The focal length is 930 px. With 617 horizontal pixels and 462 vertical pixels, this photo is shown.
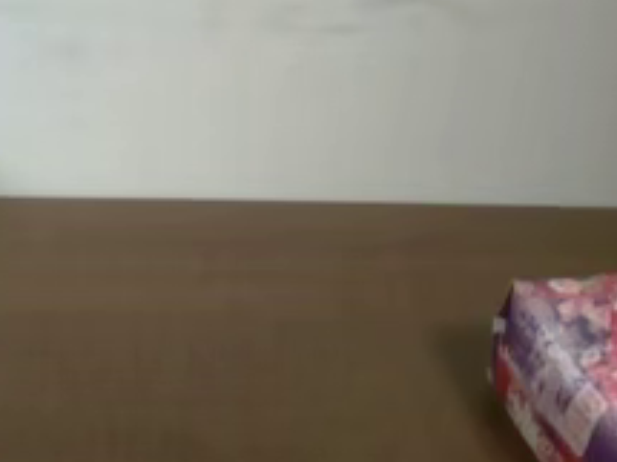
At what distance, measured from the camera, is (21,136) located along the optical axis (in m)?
0.597

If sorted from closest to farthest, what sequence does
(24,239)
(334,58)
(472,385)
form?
(472,385) < (24,239) < (334,58)

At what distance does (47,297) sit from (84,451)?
0.449 ft

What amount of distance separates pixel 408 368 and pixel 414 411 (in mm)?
35

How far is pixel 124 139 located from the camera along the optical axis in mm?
602

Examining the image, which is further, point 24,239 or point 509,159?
point 509,159

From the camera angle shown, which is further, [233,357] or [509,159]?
[509,159]

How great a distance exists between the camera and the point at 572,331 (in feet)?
1.271

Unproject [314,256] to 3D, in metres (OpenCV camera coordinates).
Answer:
(0.002, 0.016, 0.558)

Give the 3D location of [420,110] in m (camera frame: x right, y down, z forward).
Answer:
(0.068, -0.075, 0.612)

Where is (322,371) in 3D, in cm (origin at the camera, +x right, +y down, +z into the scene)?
(0.6, 6.8, 44.8)

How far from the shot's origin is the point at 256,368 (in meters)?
0.446

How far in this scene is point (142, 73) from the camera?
0.586 m

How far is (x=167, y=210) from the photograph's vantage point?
0.606 meters

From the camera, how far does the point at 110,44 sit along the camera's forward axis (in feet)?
1.892

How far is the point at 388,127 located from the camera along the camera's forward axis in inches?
24.20

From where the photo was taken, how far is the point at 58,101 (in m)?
0.589

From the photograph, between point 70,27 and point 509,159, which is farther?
point 509,159

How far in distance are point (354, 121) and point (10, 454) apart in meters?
0.326

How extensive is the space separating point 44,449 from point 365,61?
32.6cm

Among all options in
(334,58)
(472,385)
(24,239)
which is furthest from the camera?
(334,58)

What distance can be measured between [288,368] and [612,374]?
0.150m

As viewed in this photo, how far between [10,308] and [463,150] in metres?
0.309
